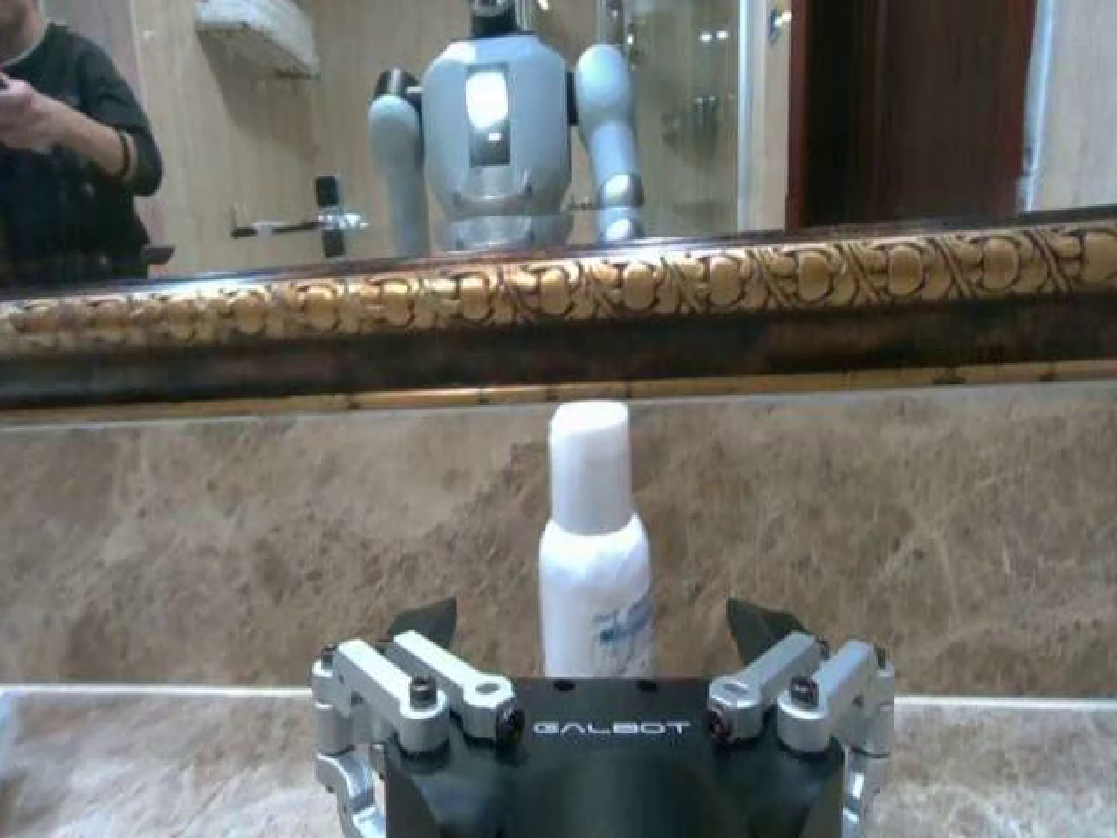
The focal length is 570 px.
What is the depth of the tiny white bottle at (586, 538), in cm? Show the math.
Real span ≈ 3.5 cm
Edges: (540, 538), (646, 538)
Span in pixels = 646 - 540 = 106 px
Depth = focal length * real span / span in pixels = 570 * 3.5 / 106 = 18.8 cm
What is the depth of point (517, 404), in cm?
29.2
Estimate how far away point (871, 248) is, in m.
0.249
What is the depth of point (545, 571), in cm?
19.0
